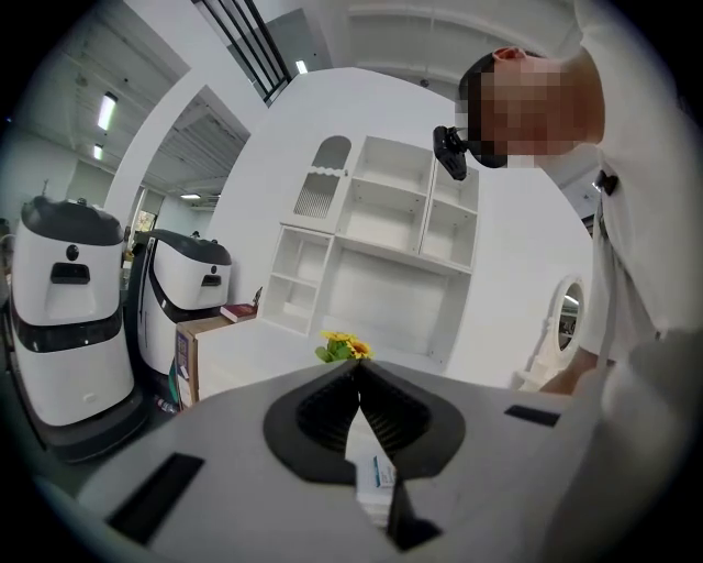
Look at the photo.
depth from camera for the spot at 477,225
Looks like 28.1in.
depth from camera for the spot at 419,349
Looks like 37.4in.
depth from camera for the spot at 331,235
Looks like 29.7in.
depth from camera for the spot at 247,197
Looks like 47.8in.
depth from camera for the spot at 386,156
Looks like 35.3in.
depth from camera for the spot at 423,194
Looks like 29.3in.
